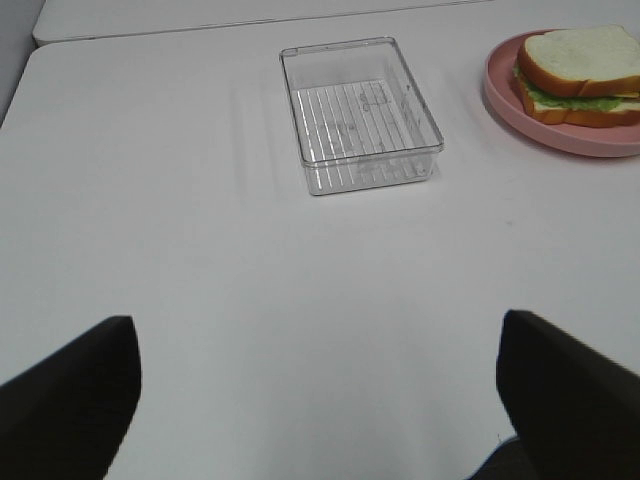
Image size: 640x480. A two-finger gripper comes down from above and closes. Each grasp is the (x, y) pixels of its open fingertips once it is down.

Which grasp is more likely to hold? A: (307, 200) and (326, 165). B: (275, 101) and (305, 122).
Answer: A

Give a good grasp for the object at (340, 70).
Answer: [[390, 110], [430, 102]]

